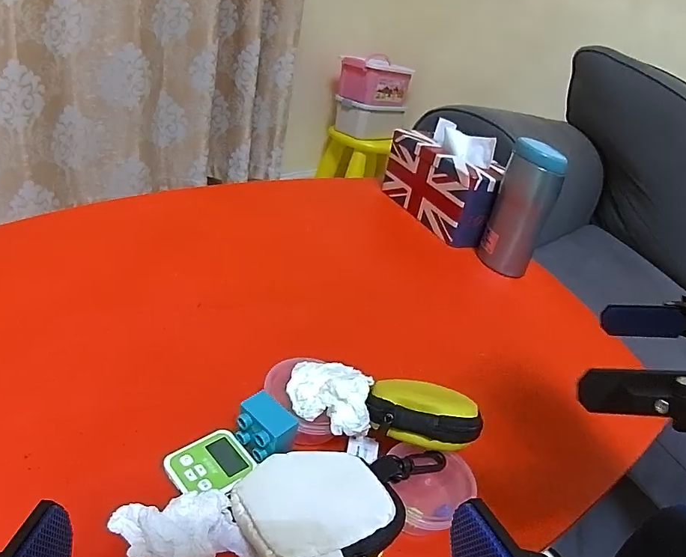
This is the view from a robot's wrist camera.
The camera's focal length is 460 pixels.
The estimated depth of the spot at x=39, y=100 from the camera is 88.0 cm.
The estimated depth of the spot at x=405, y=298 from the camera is 44.2 cm.
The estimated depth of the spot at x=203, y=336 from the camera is 33.9 cm.
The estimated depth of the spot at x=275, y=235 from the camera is 49.4 cm.
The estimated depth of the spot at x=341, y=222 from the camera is 55.1 cm.
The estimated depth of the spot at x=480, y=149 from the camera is 56.5 cm.
